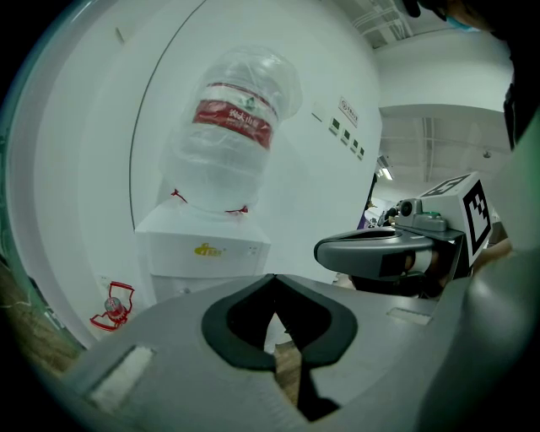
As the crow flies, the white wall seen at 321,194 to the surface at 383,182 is 530.1 cm.
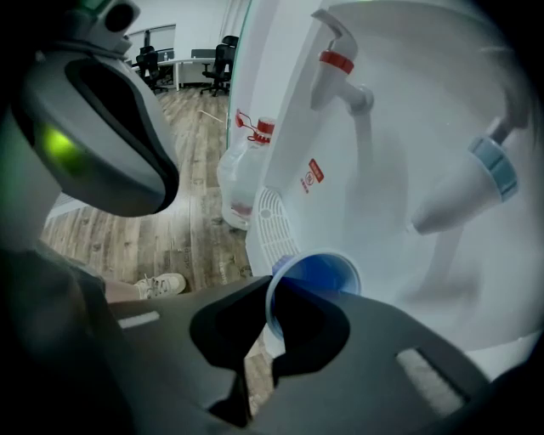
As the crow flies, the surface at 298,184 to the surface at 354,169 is 9.5 cm.
